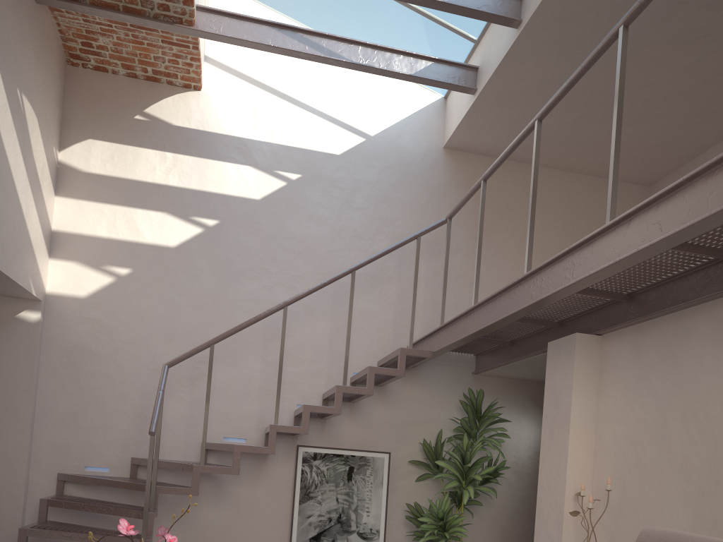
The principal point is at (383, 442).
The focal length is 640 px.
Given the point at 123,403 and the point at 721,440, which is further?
the point at 123,403

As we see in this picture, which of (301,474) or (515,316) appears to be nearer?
(515,316)

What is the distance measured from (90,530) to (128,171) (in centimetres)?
323

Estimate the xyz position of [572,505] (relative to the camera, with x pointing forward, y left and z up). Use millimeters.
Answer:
(4150, -1230, -413)

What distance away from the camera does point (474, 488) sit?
565cm

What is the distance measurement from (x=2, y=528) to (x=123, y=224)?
285 centimetres

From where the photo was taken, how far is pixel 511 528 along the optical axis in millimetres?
6534

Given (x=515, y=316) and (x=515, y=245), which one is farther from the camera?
(x=515, y=245)

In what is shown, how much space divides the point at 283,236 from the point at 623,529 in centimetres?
410

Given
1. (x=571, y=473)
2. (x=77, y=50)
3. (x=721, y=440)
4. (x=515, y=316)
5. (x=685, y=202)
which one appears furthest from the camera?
(x=77, y=50)

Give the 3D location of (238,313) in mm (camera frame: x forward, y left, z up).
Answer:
(5965, 1344, 1196)

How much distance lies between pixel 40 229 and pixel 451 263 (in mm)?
3703

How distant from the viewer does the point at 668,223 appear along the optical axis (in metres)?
2.48

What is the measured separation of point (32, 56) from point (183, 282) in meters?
1.96

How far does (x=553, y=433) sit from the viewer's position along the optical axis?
4364 millimetres

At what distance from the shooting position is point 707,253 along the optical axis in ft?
9.88

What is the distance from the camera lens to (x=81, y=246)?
5.67 metres

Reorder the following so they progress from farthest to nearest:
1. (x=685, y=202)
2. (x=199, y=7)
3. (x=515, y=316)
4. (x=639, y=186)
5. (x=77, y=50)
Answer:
(x=639, y=186)
(x=77, y=50)
(x=199, y=7)
(x=515, y=316)
(x=685, y=202)

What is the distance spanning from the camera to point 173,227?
5843mm

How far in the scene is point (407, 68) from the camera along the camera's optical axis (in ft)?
17.7

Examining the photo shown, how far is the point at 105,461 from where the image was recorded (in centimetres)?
570

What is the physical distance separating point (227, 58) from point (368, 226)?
6.53 feet

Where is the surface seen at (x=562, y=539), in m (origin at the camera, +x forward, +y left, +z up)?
(4.13, -1.16, -0.63)
